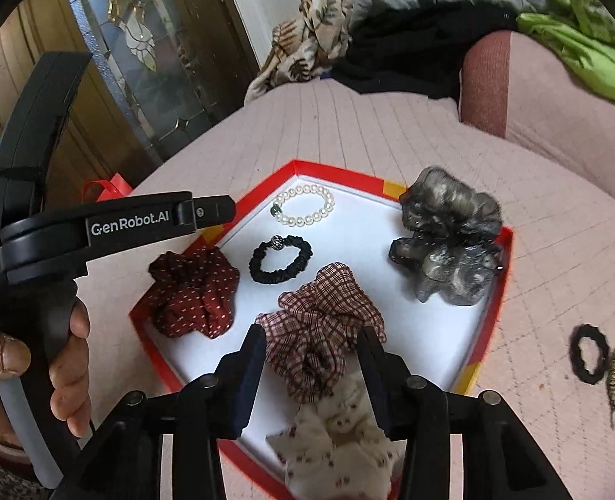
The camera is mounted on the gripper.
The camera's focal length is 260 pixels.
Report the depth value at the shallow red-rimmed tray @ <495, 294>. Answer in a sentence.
Along the camera's viewing axis, the shallow red-rimmed tray @ <495, 294> is 159 mm out.
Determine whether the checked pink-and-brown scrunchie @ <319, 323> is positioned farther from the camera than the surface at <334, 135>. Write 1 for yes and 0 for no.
0
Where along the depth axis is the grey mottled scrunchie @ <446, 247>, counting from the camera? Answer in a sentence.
From the lens, the grey mottled scrunchie @ <446, 247> is about 167 mm away.
